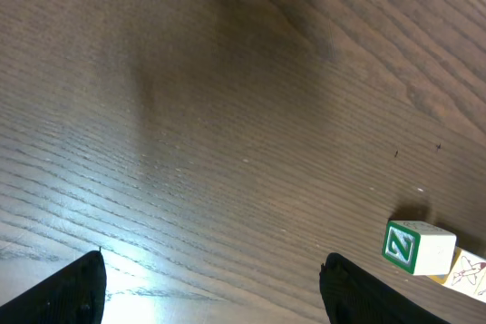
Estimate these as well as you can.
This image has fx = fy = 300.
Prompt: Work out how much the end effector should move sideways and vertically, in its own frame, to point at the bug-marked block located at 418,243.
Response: 0.141 meters to the right, 0.065 meters down

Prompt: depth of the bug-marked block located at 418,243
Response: 0.201 meters

